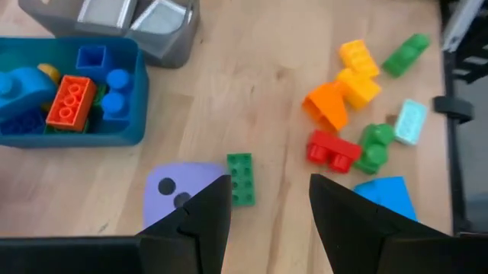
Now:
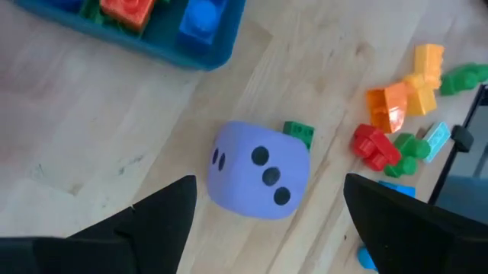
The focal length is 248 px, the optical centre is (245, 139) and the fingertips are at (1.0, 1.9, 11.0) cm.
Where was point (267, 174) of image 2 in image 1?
[177, 200]
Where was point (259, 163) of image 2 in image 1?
[167, 193]
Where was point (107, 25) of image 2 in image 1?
[61, 135]
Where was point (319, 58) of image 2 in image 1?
[242, 96]
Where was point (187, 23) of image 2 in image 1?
[106, 112]
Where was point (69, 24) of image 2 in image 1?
[36, 144]
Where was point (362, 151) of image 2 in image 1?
[315, 158]
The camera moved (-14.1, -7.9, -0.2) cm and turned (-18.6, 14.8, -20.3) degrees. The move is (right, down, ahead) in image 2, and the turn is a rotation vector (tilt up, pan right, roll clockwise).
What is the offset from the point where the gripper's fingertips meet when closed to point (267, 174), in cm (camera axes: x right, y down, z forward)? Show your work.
Same point in image 1: (177, 200)
Lens distortion: small
Corrected for the turn = (177, 200) rotated by (18.6, -14.8, 20.3) degrees = (98, 79)
Parallax in x = 98 - 267 = -169 px
Pixels from centre = 98 - 245 = -147 px
Depth = (focal length * move right - pixels from centre * move ahead) / parallax = (248 * (-14.1) - (-147) * (-0.2)) / (-169) = (-3496.8 - 29.4) / (-169) = -3526.2 / (-169) = 20.9 cm
Right of the camera = (x - centre x) * depth / focal length = (267 - 245) * 20.9 / 248 = 1.9 cm
Down from the camera = (y - centre y) * depth / focal length = (174 - 139) * 20.9 / 248 = 2.9 cm
Offset = (right, down, depth) - fingertips = (1.9, 2.9, 20.9) - (1.0, 1.9, 11.0) = (0.9, 1.0, 9.9) cm
Between the fingers? no
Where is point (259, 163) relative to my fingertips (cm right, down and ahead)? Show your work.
Same point in image 1: (167, 193)
Lens distortion: small
Corrected for the turn = (167, 193) rotated by (18.6, -14.8, 20.3) degrees = (88, 68)
Parallax in x = 88 - 259 = -171 px
Pixels from centre = 88 - 245 = -157 px
Depth = (focal length * move right - pixels from centre * move ahead) / parallax = (248 * (-14.1) - (-157) * (-0.2)) / (-171) = (-3496.8 - 31.4) / (-171) = -3528.2 / (-171) = 20.6 cm
Right of the camera = (x - centre x) * depth / focal length = (259 - 245) * 20.6 / 248 = 1.2 cm
Down from the camera = (y - centre y) * depth / focal length = (163 - 139) * 20.6 / 248 = 2.0 cm
Offset = (right, down, depth) - fingertips = (1.2, 2.0, 20.6) - (1.0, 1.9, 11.0) = (0.2, 0.1, 9.6) cm
Between the fingers? no
